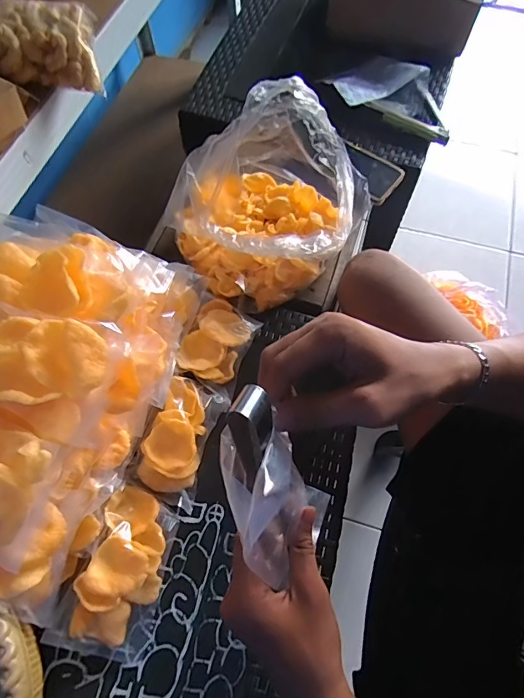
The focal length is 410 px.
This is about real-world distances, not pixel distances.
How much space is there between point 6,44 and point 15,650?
0.587 m

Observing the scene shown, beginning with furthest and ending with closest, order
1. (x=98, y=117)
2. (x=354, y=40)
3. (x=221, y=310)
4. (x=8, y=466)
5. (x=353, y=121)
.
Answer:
(x=98, y=117) → (x=354, y=40) → (x=353, y=121) → (x=221, y=310) → (x=8, y=466)

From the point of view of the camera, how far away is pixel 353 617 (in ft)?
2.370

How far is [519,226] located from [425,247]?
26.8 centimetres

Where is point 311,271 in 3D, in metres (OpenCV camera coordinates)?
(0.064, -0.101, 0.535)

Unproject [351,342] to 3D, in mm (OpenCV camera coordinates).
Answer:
(53, -4, 247)

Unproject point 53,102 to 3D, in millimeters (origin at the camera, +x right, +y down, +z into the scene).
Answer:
(-256, -302, 506)

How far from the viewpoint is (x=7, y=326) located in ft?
1.013

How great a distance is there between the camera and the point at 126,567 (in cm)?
40.8

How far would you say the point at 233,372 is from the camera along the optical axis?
50.1 centimetres

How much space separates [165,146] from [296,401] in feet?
3.859

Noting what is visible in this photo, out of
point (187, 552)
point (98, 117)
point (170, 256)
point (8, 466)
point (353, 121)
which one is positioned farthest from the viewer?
point (98, 117)

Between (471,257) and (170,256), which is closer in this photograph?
(170,256)

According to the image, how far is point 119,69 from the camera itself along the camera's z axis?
1.164 m

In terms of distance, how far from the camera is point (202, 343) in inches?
19.62

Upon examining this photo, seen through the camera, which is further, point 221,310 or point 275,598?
point 221,310

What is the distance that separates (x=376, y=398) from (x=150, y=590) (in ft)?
1.087

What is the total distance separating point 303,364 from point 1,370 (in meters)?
0.221

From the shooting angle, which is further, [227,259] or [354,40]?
[354,40]

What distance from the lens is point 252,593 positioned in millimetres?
280

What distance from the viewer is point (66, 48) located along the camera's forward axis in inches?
18.61

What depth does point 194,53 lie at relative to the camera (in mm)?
1460

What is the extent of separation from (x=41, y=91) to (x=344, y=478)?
59.0 cm
